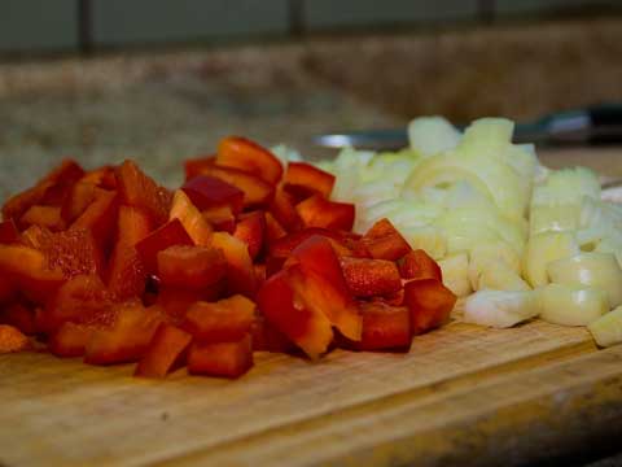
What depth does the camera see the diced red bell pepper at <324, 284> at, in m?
It's about 0.450 metres away.

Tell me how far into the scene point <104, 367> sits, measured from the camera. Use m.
The depth is 0.442 metres.

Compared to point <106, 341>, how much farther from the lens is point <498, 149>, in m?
By about 0.099 metres.

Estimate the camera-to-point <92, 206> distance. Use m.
The depth is 0.478 metres.

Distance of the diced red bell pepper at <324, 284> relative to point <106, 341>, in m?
It's about 0.051 metres.

